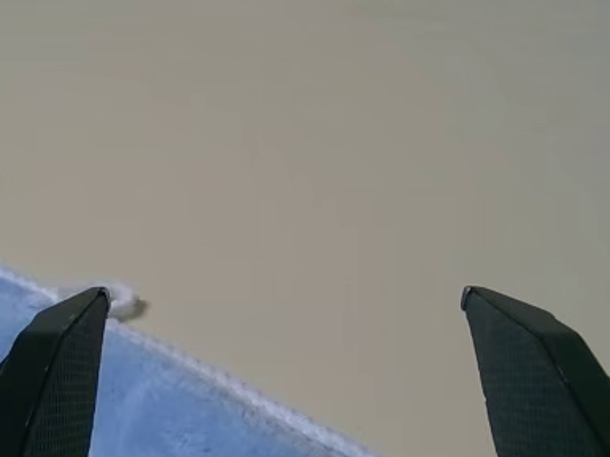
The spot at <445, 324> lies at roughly 27 cm from the camera.
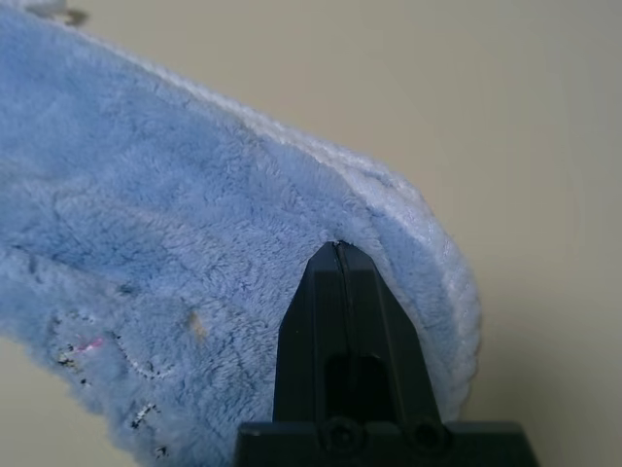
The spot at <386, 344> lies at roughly 8 cm from the camera.
